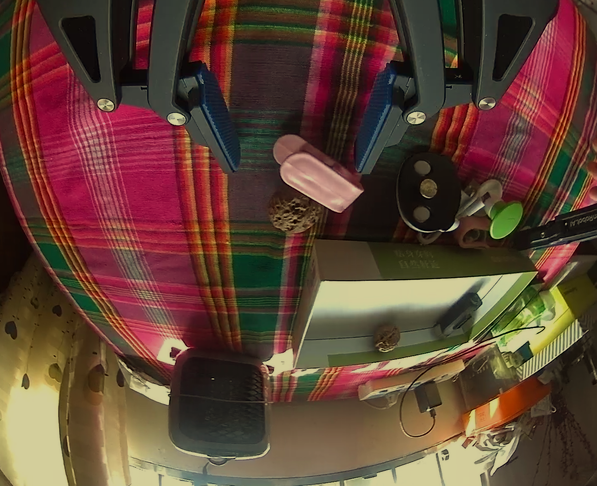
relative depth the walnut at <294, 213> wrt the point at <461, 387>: -41.1 cm
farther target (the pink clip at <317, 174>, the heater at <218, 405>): the heater
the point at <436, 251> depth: 17.0 cm
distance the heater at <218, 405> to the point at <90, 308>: 18.6 cm
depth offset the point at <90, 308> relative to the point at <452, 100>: 15.2 cm
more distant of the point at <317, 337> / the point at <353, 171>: the point at <317, 337>
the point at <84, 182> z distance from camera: 11.9 cm
